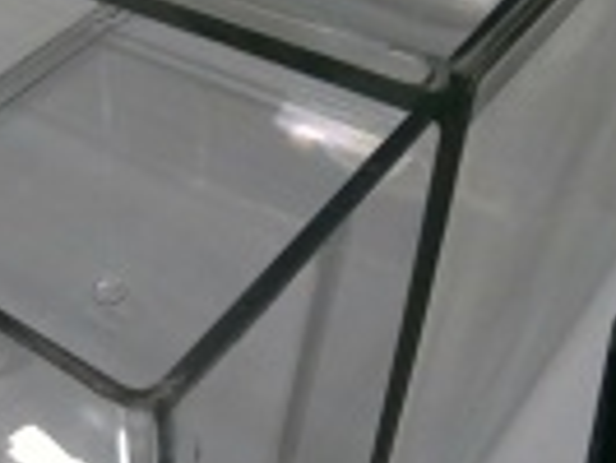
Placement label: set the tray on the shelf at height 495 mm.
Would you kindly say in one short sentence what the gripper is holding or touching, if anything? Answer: The gripper does not appear to be holding or touching anything in view.
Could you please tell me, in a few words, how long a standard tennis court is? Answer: About 23.8 metres (78 feet)
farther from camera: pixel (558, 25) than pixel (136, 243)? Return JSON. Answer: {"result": false}
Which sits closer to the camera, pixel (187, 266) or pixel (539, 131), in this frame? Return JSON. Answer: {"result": "pixel (539, 131)"}
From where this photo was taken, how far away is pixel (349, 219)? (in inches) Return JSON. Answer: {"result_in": 3.2}
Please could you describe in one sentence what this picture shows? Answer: It is a blurry close-up of clear, open-topped plastic containers with dark-looking edges and bright light reflections.
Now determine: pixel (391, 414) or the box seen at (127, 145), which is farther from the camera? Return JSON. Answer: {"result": "box seen at (127, 145)"}
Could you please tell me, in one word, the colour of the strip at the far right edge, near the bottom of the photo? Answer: Black
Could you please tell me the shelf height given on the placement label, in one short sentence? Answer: The shelf height on the label is 495 mm.
